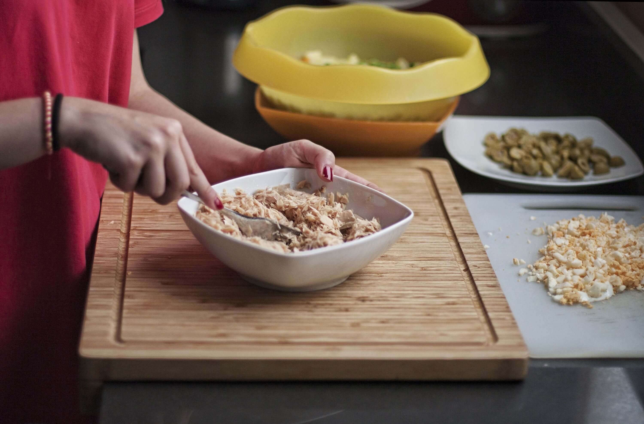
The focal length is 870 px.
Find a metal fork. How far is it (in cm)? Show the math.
Location: (251, 222)
Edge pixels: (181, 194), (299, 235)
Span in the image = √((299 - 181)² + (235 - 194)²) = 125 px
Actual span ≈ 11.2 cm
Distance from the camera = focal length × actual span / span in the image = 870 × 11.2 / 125 = 78.0 cm
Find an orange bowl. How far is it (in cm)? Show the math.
Location: (351, 131)
Edge pixels: (265, 120), (431, 137)
Span in the image = √((431 - 265)² + (137 - 120)²) = 167 px
Actual span ≈ 19.9 cm
Distance from the camera = focal length × actual span / span in the image = 870 × 19.9 / 167 = 103.7 cm
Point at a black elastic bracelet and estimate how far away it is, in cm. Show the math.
Location: (55, 122)
Edge pixels: (54, 151), (58, 93)
Span in the image = √((58 - 54)² + (151 - 93)²) = 58 px
Actual span ≈ 4.5 cm
Distance from the camera = focal length × actual span / span in the image = 870 × 4.5 / 58 = 67.5 cm
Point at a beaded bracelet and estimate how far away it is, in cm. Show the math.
Location: (47, 122)
Edge pixels: (46, 91), (49, 154)
Span in the image = √((49 - 46)² + (154 - 91)²) = 63 px
Actual span ≈ 4.9 cm
Distance from the camera = focal length × actual span / span in the image = 870 × 4.9 / 63 = 67.7 cm
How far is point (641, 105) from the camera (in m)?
1.09
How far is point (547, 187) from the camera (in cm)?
102.2
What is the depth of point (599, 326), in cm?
77.6
